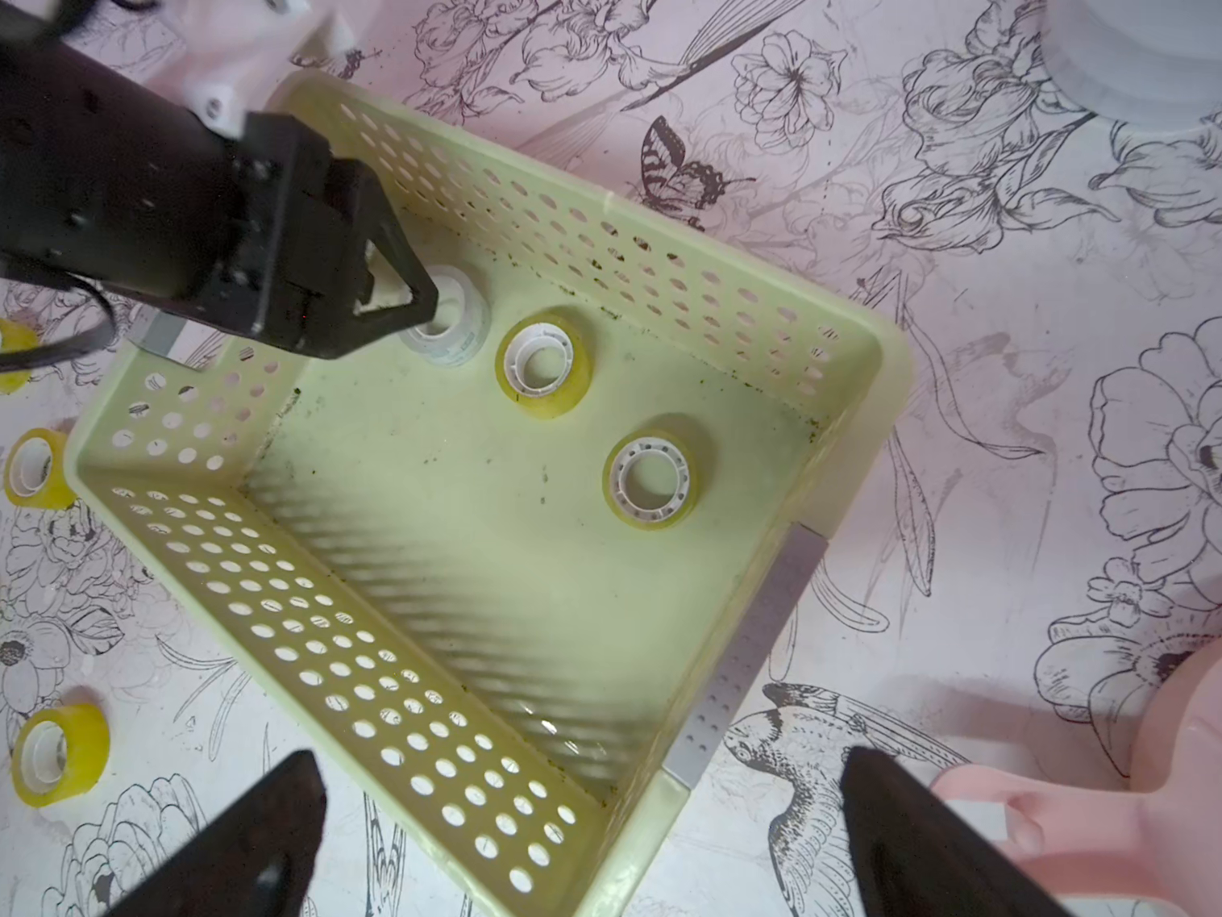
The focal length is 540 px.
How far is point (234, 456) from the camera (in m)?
0.311
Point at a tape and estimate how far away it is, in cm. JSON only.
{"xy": [31, 475], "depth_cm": 35.6}
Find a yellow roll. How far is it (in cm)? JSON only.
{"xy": [64, 737], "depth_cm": 32.6}
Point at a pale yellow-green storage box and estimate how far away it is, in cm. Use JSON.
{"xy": [515, 653], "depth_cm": 26.3}
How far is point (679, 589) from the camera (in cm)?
24.8
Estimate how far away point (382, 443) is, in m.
0.301
